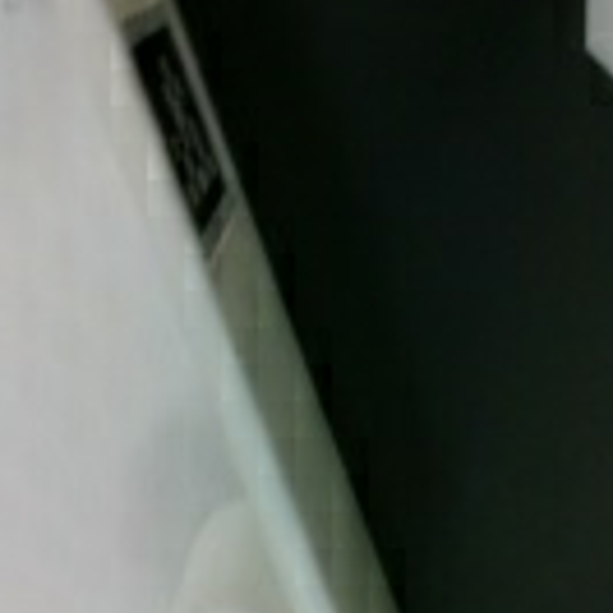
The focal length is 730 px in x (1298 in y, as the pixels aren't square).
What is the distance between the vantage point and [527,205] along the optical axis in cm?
14.3

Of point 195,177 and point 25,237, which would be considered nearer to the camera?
point 195,177

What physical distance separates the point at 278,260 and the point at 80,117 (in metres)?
0.041

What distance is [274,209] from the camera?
149 mm

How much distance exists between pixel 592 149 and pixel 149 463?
0.098 meters

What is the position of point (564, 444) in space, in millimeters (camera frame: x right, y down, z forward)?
(55, 17, 150)

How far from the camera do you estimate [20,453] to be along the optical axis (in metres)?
0.161

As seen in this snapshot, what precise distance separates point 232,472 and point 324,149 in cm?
4.3

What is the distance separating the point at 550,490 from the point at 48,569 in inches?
4.34

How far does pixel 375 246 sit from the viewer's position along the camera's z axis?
14.7 cm

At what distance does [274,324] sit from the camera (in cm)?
14.5

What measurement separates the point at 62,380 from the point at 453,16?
9.0cm

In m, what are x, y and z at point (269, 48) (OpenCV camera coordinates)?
(-0.007, -0.028, 0.143)

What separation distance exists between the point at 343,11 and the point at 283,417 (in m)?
0.045

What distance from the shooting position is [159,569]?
0.162 meters

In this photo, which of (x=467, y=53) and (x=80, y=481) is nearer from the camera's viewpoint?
(x=467, y=53)

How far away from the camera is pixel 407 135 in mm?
143

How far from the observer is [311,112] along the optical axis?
14.4cm

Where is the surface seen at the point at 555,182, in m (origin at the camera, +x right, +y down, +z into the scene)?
(0.049, -0.014, 0.141)

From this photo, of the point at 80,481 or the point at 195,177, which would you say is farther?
the point at 80,481

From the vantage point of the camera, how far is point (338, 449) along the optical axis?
0.156 meters
